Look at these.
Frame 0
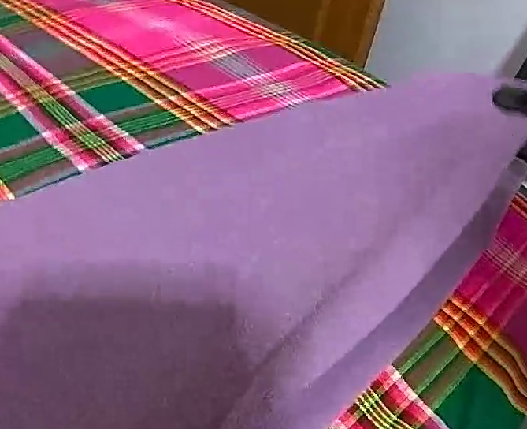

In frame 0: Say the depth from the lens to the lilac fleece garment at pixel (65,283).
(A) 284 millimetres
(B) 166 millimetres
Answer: B
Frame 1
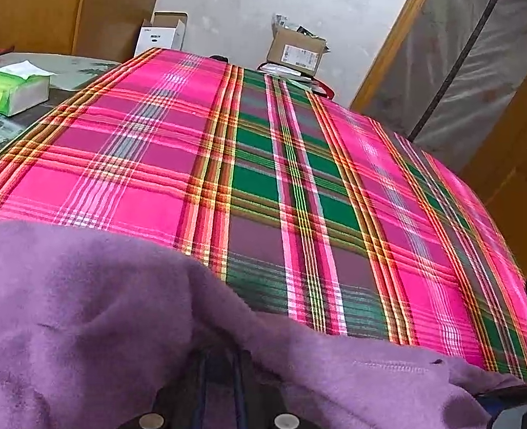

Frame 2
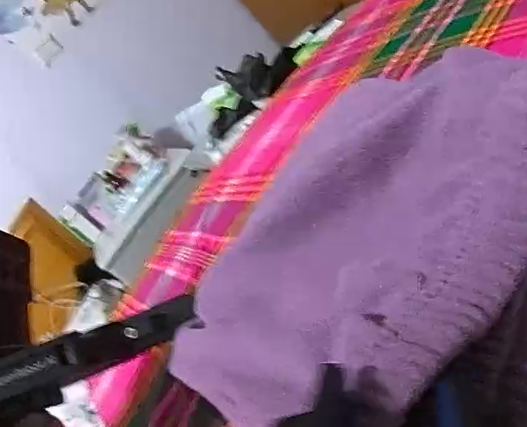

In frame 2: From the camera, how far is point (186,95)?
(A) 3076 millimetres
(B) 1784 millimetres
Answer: B
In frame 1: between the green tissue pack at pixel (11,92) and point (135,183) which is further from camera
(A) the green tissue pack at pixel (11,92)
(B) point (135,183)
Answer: A
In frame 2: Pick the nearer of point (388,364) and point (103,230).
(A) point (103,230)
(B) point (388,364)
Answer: B
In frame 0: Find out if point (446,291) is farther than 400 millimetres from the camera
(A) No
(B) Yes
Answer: A
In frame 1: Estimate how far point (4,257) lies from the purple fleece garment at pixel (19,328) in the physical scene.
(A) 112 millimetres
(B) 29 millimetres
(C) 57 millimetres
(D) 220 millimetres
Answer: B
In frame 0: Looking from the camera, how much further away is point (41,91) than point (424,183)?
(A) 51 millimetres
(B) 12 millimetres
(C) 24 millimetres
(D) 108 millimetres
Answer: A
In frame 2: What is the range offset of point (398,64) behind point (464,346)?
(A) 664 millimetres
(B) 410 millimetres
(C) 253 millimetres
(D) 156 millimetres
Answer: C
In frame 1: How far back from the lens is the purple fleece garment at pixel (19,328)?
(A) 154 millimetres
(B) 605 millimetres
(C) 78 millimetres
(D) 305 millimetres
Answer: C
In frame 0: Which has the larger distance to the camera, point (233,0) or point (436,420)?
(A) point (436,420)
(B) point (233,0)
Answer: B
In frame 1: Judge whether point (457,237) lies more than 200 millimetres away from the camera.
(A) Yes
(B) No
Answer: A
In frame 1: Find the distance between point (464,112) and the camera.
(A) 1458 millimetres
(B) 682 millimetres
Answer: A
